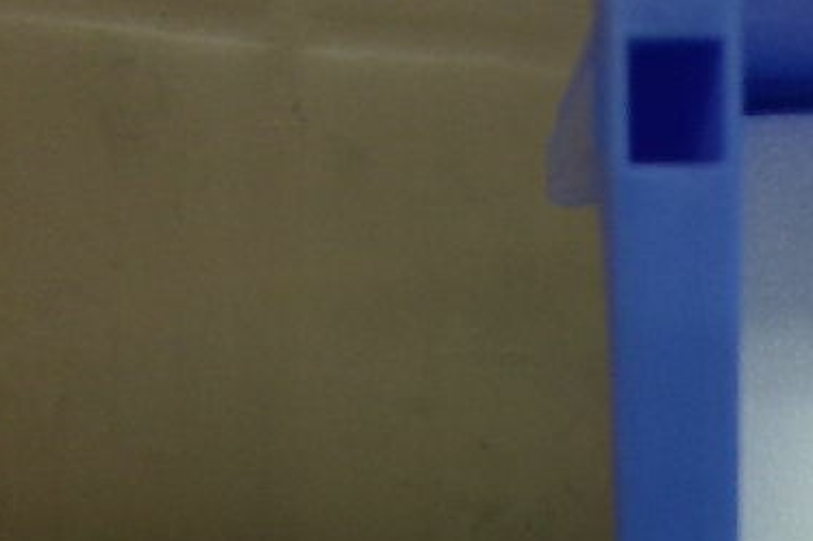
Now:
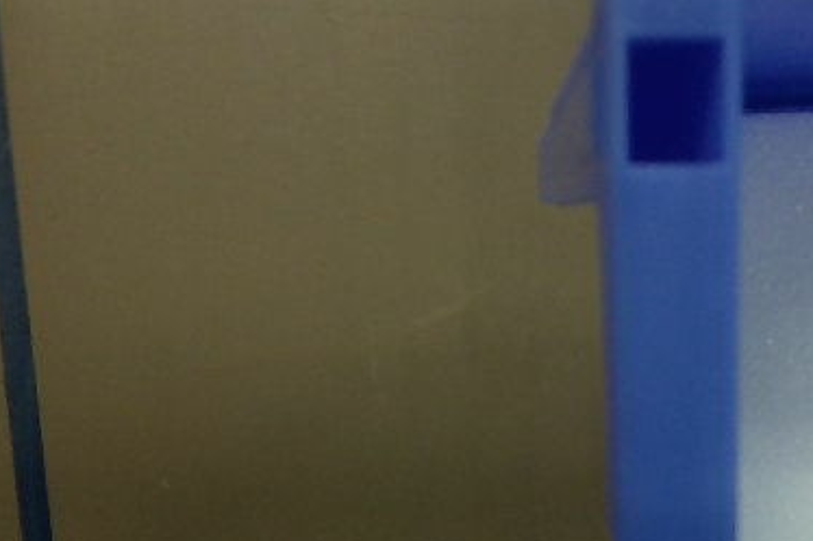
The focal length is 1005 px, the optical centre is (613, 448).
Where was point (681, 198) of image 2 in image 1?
moved
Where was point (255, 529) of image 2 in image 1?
out of view
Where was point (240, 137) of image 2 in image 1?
out of view
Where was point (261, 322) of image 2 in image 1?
out of view
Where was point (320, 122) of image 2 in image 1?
out of view
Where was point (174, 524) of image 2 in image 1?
out of view
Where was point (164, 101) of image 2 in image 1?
out of view
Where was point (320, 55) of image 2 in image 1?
out of view
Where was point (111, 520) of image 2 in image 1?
out of view
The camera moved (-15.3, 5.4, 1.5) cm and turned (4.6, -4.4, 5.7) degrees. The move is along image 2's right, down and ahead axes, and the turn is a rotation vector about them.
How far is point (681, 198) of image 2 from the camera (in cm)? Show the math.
Same point in image 1: it moved, so can't triangulate
Estimated depth ≈ 8.9 cm
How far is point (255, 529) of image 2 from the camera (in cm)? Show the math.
Same point in image 1: out of view, so can't triangulate
Estimated depth ≈ 33.3 cm
